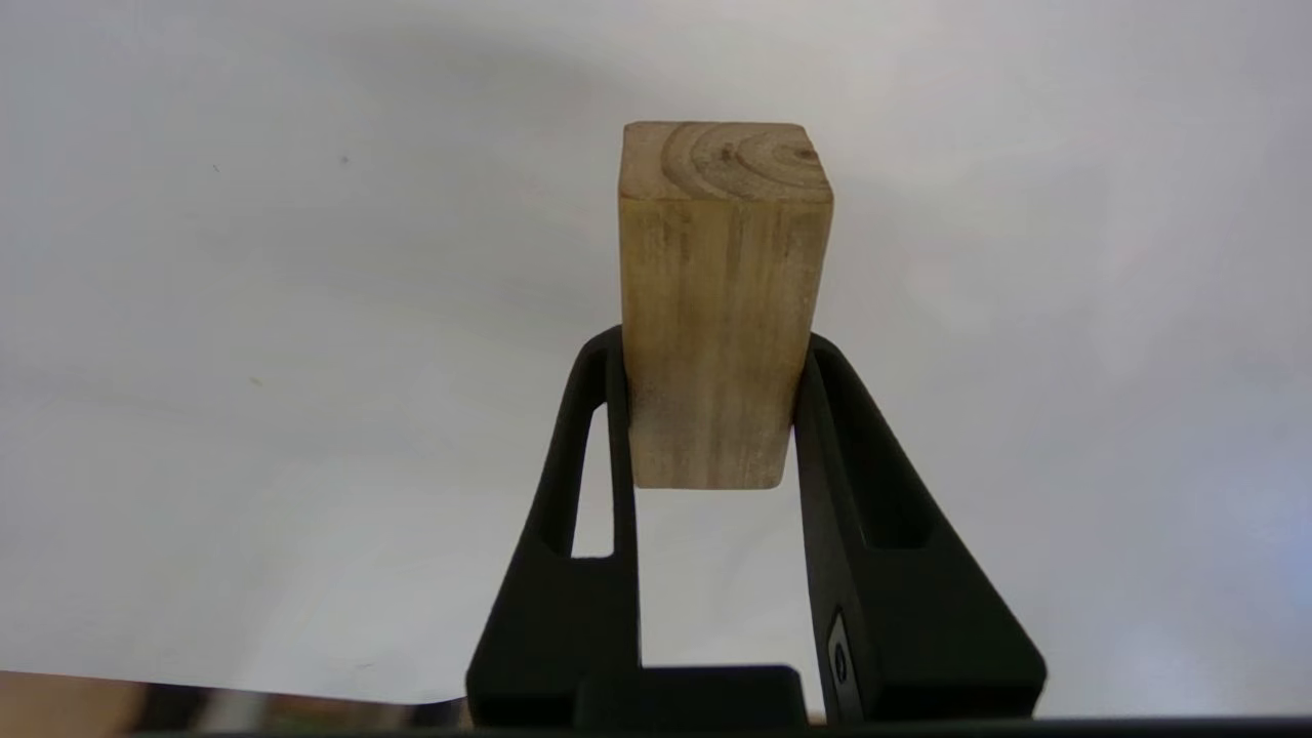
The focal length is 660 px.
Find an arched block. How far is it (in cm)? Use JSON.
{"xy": [725, 296], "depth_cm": 9.7}
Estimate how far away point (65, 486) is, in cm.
22.5
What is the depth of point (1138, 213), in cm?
22.8
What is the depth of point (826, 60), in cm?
18.7
